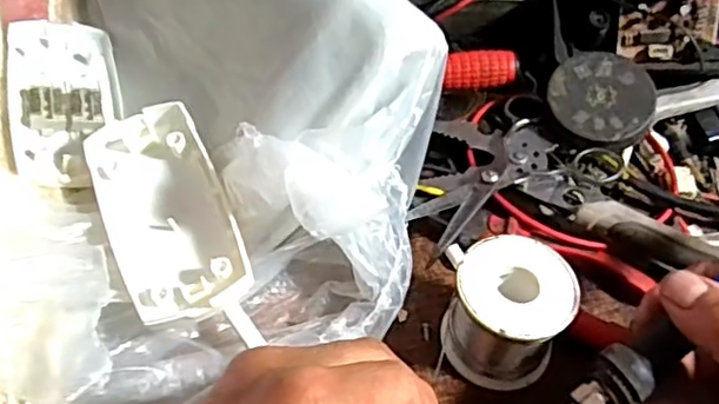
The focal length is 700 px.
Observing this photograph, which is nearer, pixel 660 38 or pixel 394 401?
pixel 394 401

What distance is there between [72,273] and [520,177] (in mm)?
226

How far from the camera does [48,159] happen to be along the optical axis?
345 mm

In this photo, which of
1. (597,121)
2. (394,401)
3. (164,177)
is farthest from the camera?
(597,121)

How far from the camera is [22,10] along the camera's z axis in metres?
0.404

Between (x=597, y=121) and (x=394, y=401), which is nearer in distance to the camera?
(x=394, y=401)

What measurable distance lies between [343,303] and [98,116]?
15.9 centimetres

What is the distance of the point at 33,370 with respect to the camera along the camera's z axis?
0.934ft

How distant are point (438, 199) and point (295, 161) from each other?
102mm

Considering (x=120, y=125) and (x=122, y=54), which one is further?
(x=122, y=54)

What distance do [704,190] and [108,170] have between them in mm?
325

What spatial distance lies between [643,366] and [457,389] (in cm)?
8.7

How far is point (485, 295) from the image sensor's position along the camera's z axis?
0.300 metres

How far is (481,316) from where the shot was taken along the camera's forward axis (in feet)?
0.955

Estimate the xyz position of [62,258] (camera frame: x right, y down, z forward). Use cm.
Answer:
(-12.4, 2.4, 29.4)

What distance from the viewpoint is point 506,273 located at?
0.311 metres

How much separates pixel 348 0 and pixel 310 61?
3.2 cm

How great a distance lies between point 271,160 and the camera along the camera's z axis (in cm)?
29.1

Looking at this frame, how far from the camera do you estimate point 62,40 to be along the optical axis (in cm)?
39.5

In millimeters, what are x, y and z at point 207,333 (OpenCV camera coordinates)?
(-71, 61, 327)

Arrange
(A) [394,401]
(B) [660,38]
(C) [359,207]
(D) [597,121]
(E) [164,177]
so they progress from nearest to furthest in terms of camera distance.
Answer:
(A) [394,401] → (C) [359,207] → (E) [164,177] → (D) [597,121] → (B) [660,38]

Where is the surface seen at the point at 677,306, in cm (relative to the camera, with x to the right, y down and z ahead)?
(12.1, 4.0, 26.7)

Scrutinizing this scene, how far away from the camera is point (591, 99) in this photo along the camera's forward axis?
0.386 m
